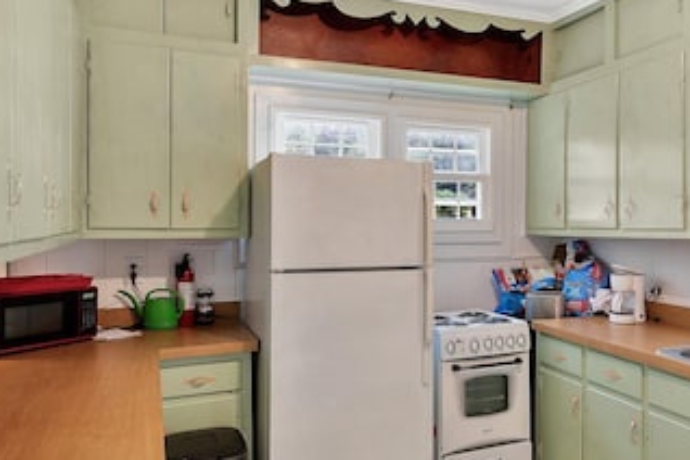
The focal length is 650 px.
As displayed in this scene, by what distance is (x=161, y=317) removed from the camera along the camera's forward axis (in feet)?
11.3

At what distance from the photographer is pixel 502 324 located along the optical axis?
3.42m

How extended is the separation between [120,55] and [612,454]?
2958mm

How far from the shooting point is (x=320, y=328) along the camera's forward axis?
115 inches

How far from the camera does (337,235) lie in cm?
294

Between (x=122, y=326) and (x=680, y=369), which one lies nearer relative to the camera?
(x=680, y=369)

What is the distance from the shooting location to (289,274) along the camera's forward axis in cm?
290

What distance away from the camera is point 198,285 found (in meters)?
3.63

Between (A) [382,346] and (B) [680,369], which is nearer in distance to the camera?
(B) [680,369]

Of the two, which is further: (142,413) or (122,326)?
(122,326)

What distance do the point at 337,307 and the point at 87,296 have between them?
107cm

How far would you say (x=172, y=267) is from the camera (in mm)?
3613

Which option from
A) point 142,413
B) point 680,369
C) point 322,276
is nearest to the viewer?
point 142,413

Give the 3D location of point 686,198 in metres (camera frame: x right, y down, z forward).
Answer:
(1.57, -0.15, 2.78)

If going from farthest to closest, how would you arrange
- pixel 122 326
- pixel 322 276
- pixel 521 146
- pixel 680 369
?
pixel 521 146 > pixel 122 326 > pixel 322 276 > pixel 680 369

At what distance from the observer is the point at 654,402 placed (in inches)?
103

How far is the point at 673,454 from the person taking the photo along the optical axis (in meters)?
2.51

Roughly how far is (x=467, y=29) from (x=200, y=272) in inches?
79.5

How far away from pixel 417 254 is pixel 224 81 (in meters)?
1.30

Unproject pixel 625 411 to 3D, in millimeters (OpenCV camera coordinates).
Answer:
(1287, 832, 2803)

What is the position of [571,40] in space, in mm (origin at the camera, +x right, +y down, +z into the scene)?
(1363, -1140, 3734)

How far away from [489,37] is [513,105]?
500 mm

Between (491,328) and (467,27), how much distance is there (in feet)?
5.72
